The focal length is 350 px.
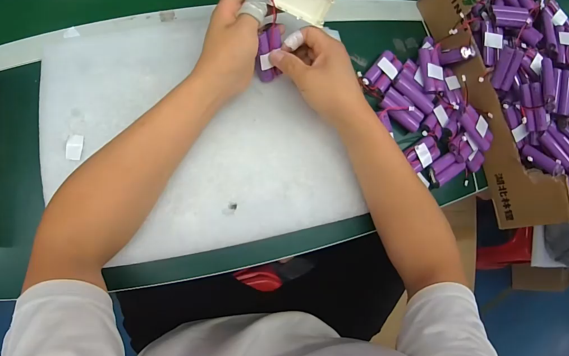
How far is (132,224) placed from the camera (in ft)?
1.010

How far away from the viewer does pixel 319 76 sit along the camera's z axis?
0.352 metres

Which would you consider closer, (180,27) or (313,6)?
(313,6)

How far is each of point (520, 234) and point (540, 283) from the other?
0.895 meters

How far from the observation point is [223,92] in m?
0.327

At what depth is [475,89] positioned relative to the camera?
457mm

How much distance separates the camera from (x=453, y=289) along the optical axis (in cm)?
33.4

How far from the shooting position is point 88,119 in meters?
0.347

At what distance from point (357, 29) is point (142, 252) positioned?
0.418 meters

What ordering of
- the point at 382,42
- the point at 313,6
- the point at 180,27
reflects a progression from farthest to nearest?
the point at 382,42 > the point at 180,27 > the point at 313,6

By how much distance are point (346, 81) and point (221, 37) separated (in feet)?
0.455

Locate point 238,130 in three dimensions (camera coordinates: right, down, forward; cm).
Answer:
(-5.3, -5.5, 39.5)

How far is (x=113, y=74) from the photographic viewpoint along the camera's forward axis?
0.360m

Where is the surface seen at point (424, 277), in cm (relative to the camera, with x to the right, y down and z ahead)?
(16.6, 12.1, 37.5)

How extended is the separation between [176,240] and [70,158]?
0.509ft

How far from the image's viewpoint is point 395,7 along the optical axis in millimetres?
499

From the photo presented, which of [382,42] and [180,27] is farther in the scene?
[382,42]

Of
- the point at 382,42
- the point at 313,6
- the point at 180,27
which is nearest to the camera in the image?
the point at 313,6

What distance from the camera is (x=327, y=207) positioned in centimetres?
41.0

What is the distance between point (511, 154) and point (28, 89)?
66.3 centimetres

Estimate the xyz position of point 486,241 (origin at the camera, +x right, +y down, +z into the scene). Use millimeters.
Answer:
(1012, 341, 1495)

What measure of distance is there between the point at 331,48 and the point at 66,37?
331 mm
